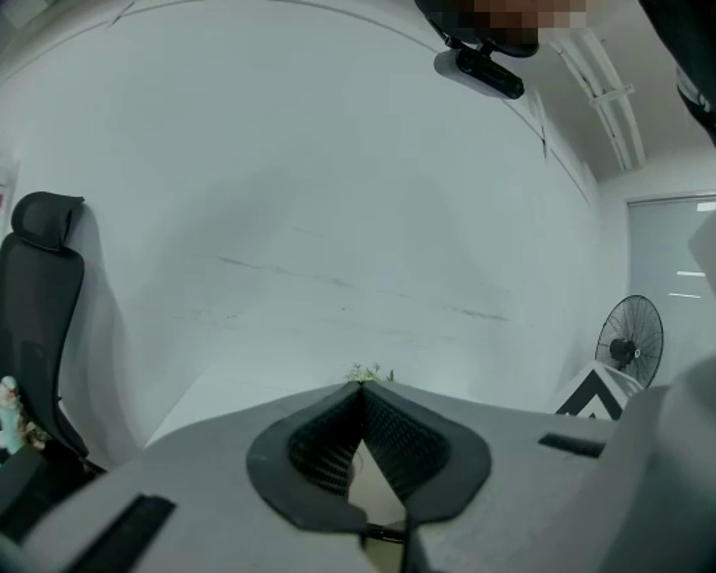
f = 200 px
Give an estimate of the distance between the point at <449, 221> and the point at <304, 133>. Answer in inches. 20.4
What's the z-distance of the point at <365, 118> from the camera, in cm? 50.7
